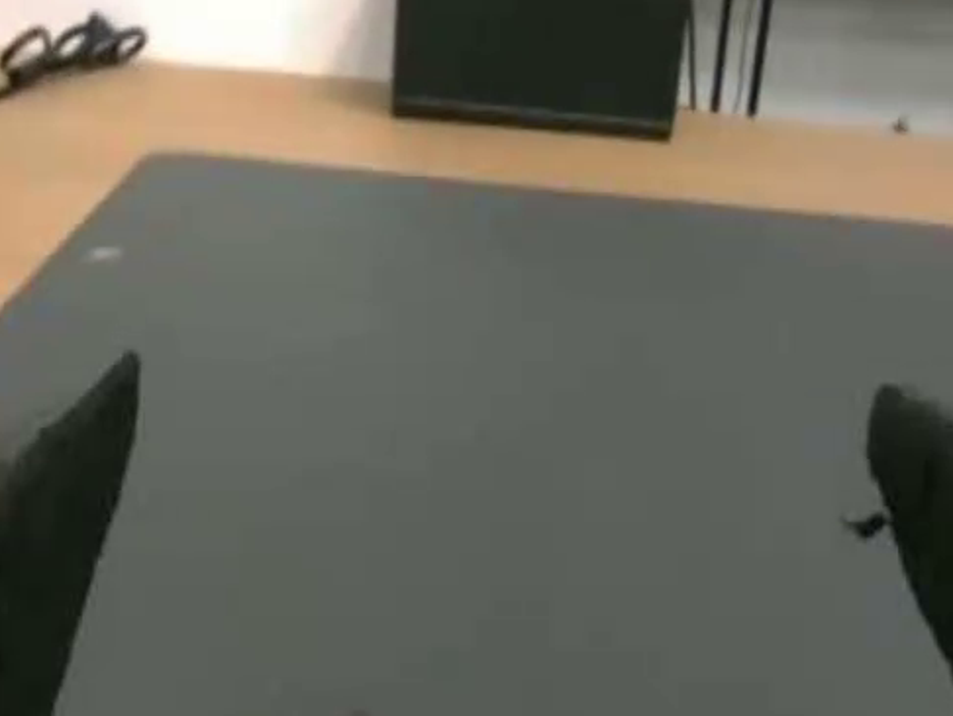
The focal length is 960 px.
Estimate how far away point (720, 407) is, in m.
0.336
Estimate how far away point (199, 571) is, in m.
0.241
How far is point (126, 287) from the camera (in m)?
0.380
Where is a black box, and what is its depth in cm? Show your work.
Pixel: (528, 32)
Edge pixels: (397, 18), (682, 42)
Size in the image = √((682 - 397)² + (42 - 18)²) = 286 px
Physical size ≈ 19.6 cm
Depth = focal length · physical size / size in the image = 960 · 19.6 / 286 = 65.8 cm
